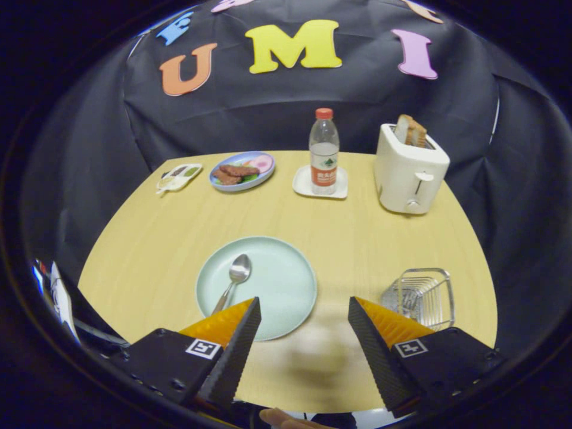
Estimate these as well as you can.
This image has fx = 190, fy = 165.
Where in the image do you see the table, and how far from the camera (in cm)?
(158, 239), 41.7 cm
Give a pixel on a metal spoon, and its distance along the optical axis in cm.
(233, 278), 31.2 cm
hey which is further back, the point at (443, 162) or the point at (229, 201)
The point at (229, 201).
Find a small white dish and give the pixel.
(178, 176)
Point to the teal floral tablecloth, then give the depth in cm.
Not visible.
